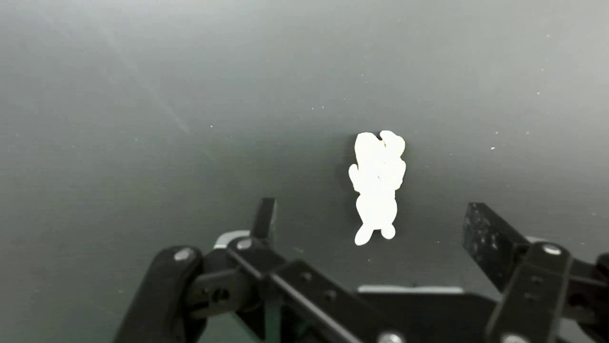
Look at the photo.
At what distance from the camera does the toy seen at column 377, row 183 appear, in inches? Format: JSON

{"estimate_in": 11.5}

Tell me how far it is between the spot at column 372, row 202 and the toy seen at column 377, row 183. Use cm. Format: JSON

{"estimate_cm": 1.7}

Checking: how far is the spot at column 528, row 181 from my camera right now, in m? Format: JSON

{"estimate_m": 0.300}

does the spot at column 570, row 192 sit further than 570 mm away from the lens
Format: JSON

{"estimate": false}

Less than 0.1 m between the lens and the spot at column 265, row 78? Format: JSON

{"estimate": false}

